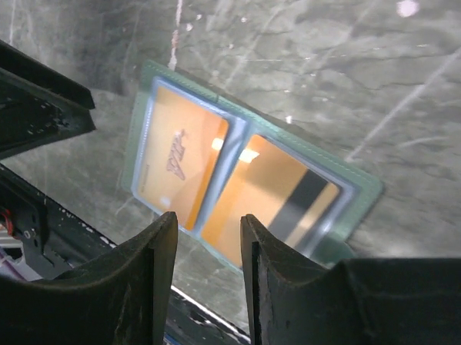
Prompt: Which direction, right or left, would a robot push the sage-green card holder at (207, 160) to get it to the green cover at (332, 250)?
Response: right

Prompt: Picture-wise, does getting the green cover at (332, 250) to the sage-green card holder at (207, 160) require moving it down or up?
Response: up

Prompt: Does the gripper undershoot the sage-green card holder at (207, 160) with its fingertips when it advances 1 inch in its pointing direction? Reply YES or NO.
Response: YES.

